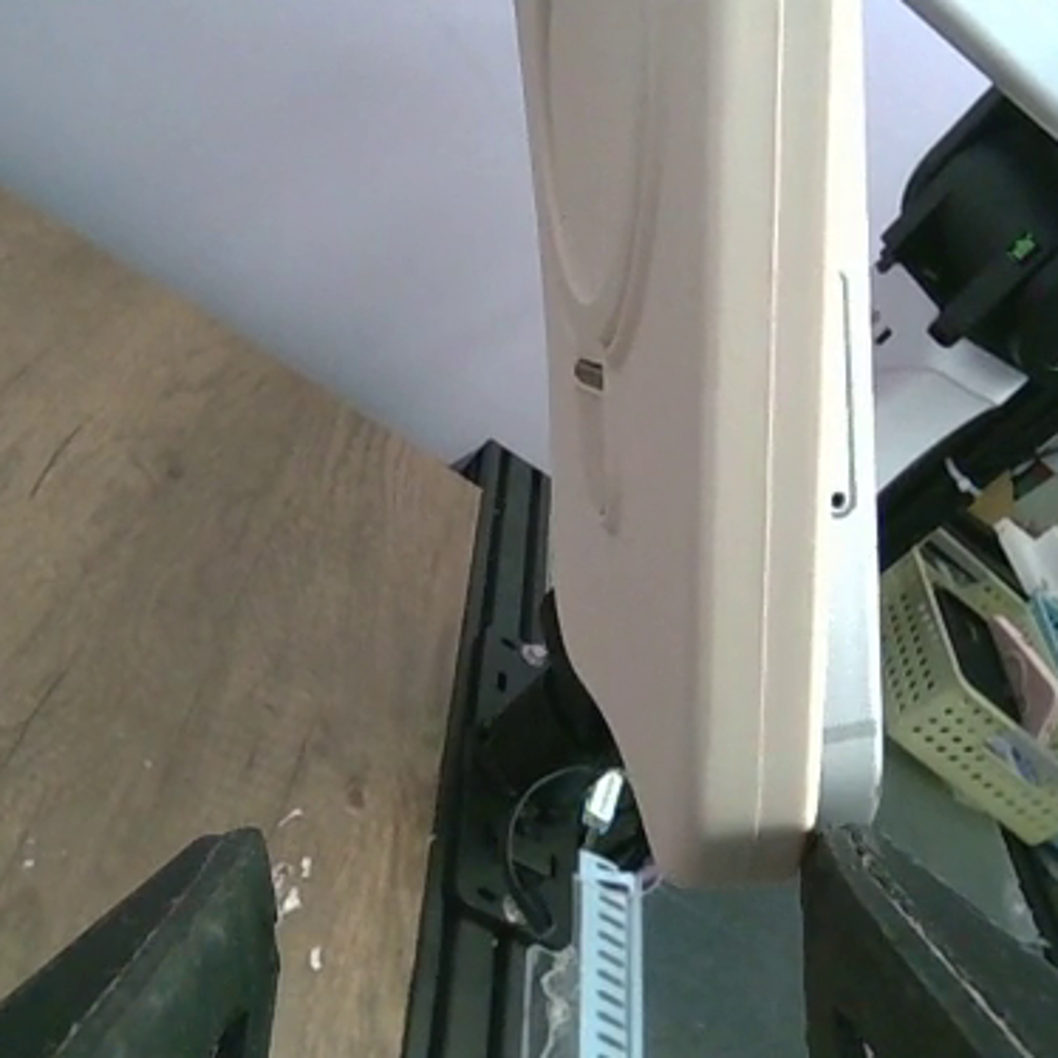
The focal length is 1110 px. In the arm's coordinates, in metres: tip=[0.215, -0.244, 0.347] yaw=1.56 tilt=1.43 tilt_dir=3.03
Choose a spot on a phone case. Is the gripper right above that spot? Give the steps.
Phone case: pixel (702, 343)
Going straight down, the gripper lands: below the picture
Gap right in the picture: about -0.014 m
Gap up in the picture: about 0.019 m
Picture right, in the arm's axes = (cos(yaw), sin(yaw)) = (cos(1.56), sin(1.56)) = (0.011, 1.000)
Picture up, in the arm's axes = (-sin(yaw), cos(yaw)) = (-1.000, 0.011)
Move = gap right * picture right + gap up * picture up = -0.014 * (0.011, 1.000) + 0.019 * (-1.000, 0.011) = (-0.019, -0.014) m
New position = tip + move = (0.215, -0.244) + (-0.019, -0.014) = (0.196, -0.258) m
Length of the move = sqrt((-0.019)^2 + (-0.014)^2) = 0.024 m
Lined up (within 0.02 m)? 0.024 >= 0.02, so no
